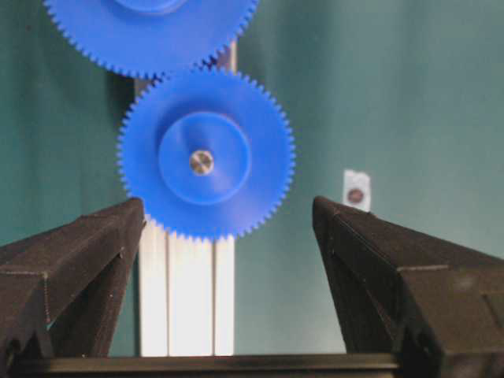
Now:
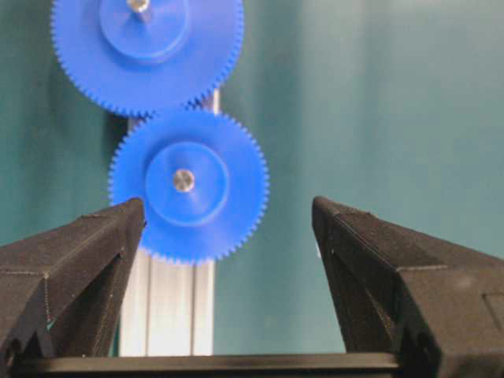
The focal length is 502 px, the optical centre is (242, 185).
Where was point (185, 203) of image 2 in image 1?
[203, 184]
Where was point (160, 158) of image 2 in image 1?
[173, 132]
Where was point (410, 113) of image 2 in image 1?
[457, 58]
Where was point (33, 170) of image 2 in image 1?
[34, 130]
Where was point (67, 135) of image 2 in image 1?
[67, 90]
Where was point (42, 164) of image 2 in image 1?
[43, 123]
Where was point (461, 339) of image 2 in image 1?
on the gripper
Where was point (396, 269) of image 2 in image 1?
on the gripper
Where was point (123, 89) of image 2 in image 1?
[126, 48]
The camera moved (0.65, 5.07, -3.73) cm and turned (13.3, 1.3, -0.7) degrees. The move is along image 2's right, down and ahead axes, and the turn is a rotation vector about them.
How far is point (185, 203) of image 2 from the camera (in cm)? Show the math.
In image 1: (203, 184)
Lens distortion: small
Without the rotation = (203, 184) rotated by (-13.3, -1.3, 0.7) degrees = (190, 302)
Shift in y = 302 − 203 = 99 px
Pixels from centre = 302 − 185 = 117 px
Depth = (focal length × move down − pixels from centre × move ahead) ÷ shift = (502 × 5.07 − 117 × (-3.73)) ÷ 99 = (2545.14 − (-436.41)) ÷ 99 = 2981.55 ÷ 99 = 30.1 cm
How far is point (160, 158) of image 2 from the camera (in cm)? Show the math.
In image 1: (173, 132)
Lens distortion: small
Without the rotation = (173, 132) rotated by (-13.3, -1.3, 0.7) degrees = (161, 248)
Shift in y = 248 − 158 = 90 px
Pixels from centre = 248 − 185 = 63 px
Depth = (focal length × move down − pixels from centre × move ahead) ÷ shift = (502 × 5.07 − 63 × (-3.73)) ÷ 90 = (2545.14 − (-234.99)) ÷ 90 = 2780.13 ÷ 90 = 30.9 cm
